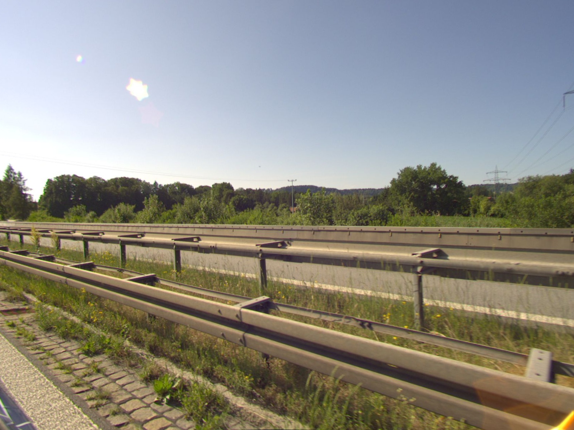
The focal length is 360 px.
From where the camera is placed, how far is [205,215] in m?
27.8

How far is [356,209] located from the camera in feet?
66.1

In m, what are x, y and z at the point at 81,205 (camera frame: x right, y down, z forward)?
(-29.89, -1.35, 51.29)

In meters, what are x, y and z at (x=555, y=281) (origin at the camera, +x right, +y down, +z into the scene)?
(2.15, 0.52, 2.93)

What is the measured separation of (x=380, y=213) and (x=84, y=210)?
47178mm

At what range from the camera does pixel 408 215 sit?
19.4 metres

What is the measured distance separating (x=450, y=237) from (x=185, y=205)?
82.5ft

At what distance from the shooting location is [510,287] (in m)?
3.11

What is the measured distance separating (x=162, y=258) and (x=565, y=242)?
10.1 meters

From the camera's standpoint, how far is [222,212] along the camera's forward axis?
2845 cm

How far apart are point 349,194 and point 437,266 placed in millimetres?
17393

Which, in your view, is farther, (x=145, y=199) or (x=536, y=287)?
(x=145, y=199)

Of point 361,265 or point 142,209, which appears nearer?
point 361,265

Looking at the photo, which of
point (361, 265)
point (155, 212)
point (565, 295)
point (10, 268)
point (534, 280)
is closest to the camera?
point (565, 295)

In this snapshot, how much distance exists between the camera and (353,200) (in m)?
20.9

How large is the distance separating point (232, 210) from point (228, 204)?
0.84 meters

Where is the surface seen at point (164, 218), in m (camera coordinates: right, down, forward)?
(-11.08, 0.34, 32.07)

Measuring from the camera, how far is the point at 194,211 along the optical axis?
30292mm

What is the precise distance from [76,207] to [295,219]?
42.4 metres

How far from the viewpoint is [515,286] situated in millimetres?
3121

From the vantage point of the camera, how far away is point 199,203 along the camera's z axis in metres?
28.1

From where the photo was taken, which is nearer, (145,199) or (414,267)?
(414,267)

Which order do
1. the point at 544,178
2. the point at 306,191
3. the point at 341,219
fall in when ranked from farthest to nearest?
the point at 544,178
the point at 306,191
the point at 341,219
